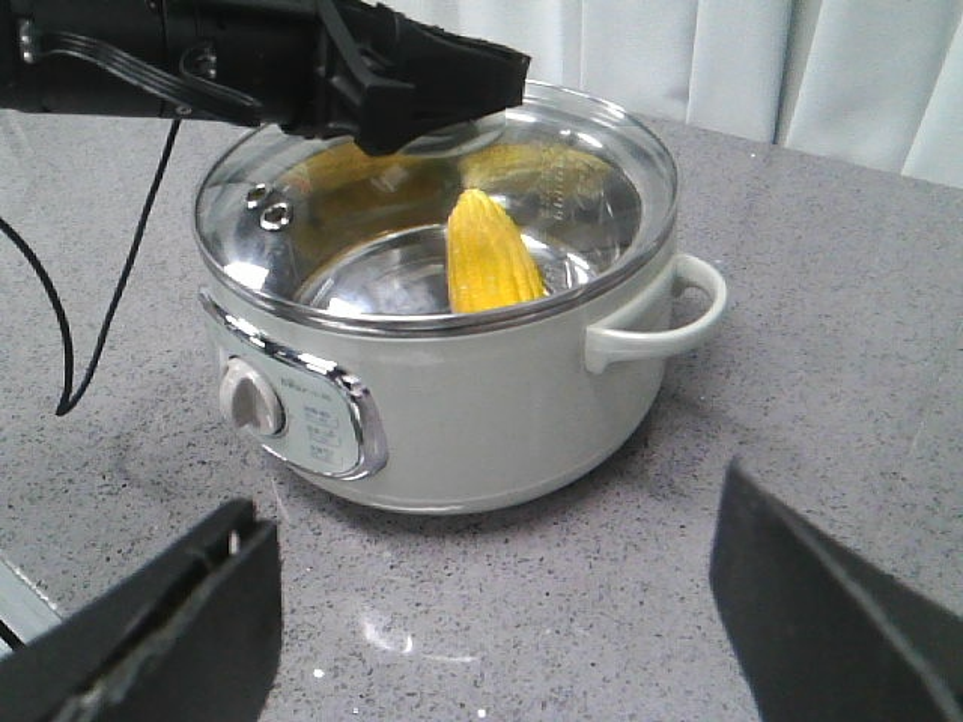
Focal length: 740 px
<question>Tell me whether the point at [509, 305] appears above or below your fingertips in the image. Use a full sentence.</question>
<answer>The point at [509, 305] appears above the fingertips in the image.</answer>
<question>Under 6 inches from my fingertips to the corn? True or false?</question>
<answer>False.</answer>
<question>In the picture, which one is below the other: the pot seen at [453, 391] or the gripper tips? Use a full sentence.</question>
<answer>In the picture, the gripper tips are below the pot seen at [453, 391].</answer>
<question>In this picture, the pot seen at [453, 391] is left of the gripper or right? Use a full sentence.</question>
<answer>In this image, the pot sits on the gripper's left.</answer>
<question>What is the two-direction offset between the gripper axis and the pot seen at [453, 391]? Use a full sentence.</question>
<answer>Aligning the claw with the pot seen at [453, 391] in the gripper's frame takes 0.5 inches to the left and 2.1 inches down.</answer>
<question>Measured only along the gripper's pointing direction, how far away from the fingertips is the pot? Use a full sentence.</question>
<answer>Only counting the approach direction, the pot is forward of the fingertip plane by 7.1 inches.</answer>
